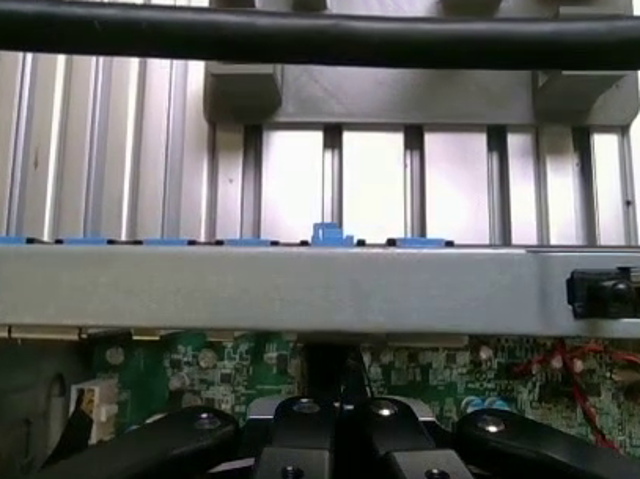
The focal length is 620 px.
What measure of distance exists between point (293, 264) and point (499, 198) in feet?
0.66

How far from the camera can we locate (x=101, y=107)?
301mm

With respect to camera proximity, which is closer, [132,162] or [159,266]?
[159,266]

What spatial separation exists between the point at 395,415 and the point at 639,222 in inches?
8.85

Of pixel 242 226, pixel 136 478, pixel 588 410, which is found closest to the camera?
pixel 136 478

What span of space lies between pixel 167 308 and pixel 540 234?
0.721 feet

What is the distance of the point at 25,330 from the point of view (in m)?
0.16

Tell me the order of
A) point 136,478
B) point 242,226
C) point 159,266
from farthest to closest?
point 242,226
point 159,266
point 136,478

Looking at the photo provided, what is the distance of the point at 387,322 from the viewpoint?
0.398 ft

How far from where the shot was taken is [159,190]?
0.29m

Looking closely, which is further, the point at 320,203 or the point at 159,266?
the point at 320,203

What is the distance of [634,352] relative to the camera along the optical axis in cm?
26.6

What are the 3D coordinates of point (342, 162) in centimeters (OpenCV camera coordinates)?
(1.0, -3.8, 30.0)

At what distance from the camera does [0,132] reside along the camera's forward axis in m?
0.30

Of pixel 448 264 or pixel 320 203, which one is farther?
pixel 320 203

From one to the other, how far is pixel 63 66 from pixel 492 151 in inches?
8.63

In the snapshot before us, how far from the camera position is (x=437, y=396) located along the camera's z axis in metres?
0.27

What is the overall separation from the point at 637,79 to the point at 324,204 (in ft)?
0.53

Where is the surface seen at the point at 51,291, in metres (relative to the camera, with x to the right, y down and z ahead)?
(-0.054, 0.010, 0.121)

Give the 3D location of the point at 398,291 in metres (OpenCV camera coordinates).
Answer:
(0.015, 0.010, 0.122)

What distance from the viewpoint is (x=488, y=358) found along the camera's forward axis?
261 mm

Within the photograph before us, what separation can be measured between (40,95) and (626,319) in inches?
11.16

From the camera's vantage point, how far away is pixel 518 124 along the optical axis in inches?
11.77
